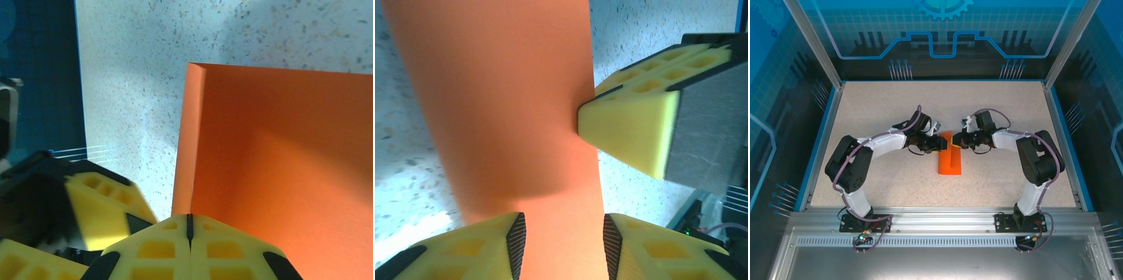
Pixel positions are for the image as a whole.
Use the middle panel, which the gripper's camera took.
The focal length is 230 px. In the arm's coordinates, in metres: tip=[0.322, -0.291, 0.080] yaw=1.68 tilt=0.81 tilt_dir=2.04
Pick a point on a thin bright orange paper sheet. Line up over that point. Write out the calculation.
Thin bright orange paper sheet: pixel (503, 99)
Going straight down, the gripper lands at: (535, 205)
Error right in the picture ≈ -0.012 m
Error up in the picture ≈ 0.051 m
Picture right, in the arm's axes = (cos(yaw), sin(yaw)) = (cos(1.68), sin(1.68)) = (-0.109, 0.994)
Picture up, in the arm's axes = (-sin(yaw), cos(yaw)) = (-0.994, -0.109)
Move = error right * picture right + error up * picture up = -0.012 * (-0.109, 0.994) + 0.051 * (-0.994, -0.109) = (-0.049, -0.017) m
Target = tip + move = (0.322, -0.291) + (-0.049, -0.017) = (0.273, -0.308) m
Length of the move = sqrt((-0.049)^2 + (-0.017)^2) = 0.052 m
Lined up to begin with (within 0.02 m)? 0.052 >= 0.02, so no
